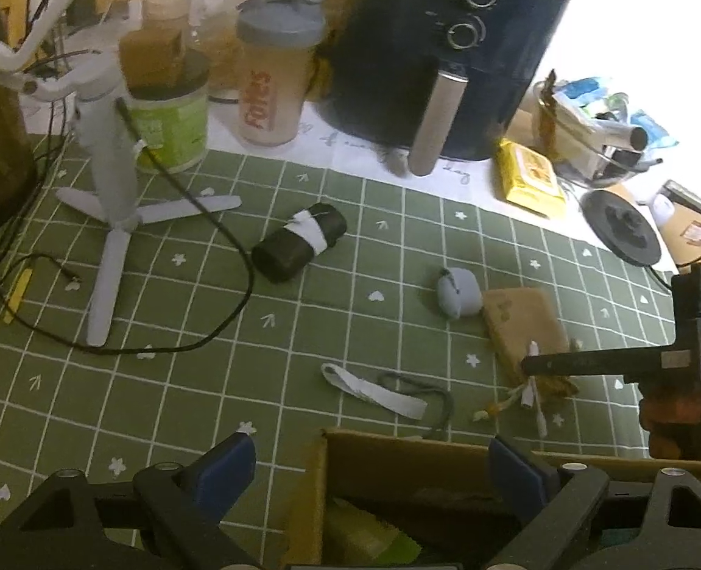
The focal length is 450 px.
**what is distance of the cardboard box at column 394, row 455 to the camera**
0.194 m

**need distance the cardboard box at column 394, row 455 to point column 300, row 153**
0.433 m

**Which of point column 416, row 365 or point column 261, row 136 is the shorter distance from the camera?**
Point column 416, row 365

